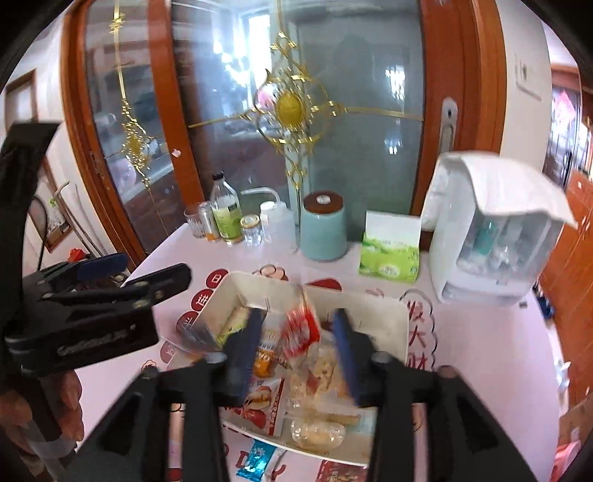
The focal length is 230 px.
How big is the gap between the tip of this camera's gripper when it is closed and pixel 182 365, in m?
0.266

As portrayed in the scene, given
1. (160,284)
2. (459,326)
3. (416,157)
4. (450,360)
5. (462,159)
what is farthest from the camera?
(416,157)

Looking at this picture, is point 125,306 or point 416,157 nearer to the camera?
point 125,306

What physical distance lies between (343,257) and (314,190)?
0.593 ft

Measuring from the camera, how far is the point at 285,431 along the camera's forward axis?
0.254m

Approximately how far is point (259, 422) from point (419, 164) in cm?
56.6

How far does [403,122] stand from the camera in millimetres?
380

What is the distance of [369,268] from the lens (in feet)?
1.496

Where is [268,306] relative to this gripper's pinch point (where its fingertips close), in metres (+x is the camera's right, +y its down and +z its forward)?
(-0.056, 0.061, 0.296)

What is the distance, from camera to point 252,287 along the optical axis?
1.328ft

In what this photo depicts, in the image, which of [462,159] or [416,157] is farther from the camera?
[416,157]

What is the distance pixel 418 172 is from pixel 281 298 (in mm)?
398

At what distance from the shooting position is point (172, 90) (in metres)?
0.417

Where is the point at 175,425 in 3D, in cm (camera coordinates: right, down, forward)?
(-19.8, 27.7, 25.1)

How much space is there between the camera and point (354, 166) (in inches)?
19.07

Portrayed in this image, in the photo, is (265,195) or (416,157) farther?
(265,195)

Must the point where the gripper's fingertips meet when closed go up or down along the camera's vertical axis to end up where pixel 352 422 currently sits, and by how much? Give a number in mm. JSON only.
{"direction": "down", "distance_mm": 194}

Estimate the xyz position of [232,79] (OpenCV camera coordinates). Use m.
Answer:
(-0.153, -0.416, 0.401)

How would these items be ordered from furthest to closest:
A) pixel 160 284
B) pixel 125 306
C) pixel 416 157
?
pixel 416 157, pixel 160 284, pixel 125 306

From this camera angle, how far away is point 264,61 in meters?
0.359

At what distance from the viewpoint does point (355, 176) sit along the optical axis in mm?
500

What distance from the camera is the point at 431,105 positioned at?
1.053 feet

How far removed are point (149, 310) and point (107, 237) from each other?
1.478 m

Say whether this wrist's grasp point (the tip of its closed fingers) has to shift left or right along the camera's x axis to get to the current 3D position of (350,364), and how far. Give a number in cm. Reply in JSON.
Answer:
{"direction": "right", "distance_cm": 2.0}

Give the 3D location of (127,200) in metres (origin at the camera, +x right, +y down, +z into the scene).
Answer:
(-0.841, -0.273, 0.865)

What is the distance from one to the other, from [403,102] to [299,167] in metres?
0.290

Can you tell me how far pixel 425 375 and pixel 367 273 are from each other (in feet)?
1.364
